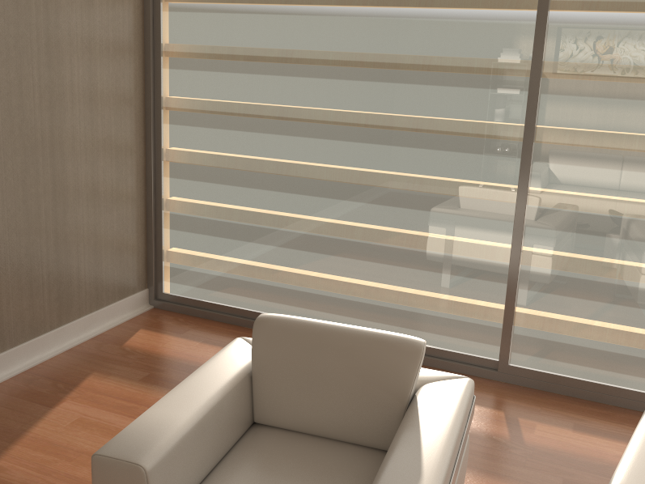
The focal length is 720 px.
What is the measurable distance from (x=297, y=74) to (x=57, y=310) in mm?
1789

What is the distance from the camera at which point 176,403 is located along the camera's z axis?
214cm

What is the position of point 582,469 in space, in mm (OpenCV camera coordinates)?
(1063, 932, 2952)

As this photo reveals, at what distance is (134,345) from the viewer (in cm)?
397

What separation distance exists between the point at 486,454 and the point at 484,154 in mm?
1414

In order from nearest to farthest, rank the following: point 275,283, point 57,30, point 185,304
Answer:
point 57,30 → point 275,283 → point 185,304

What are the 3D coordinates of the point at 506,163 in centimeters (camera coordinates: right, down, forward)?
(90, -38, 349)

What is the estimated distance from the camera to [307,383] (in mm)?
2334

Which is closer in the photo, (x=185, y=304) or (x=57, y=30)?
(x=57, y=30)

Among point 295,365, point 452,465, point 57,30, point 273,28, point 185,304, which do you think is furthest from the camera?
point 185,304

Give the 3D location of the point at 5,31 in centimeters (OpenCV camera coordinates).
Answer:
(-144, -95, 324)

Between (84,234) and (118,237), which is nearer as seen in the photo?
(84,234)

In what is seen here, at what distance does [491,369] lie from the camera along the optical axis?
374 centimetres

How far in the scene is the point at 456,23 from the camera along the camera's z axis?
3438 mm

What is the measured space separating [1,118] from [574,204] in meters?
2.70

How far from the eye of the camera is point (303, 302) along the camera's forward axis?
412cm

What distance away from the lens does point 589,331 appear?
3.48 metres

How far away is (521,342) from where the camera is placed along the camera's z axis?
3.63 meters

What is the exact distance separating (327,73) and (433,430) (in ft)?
7.35

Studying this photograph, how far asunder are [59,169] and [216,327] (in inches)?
50.3

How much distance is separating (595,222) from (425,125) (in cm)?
94

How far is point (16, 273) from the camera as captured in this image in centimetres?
352
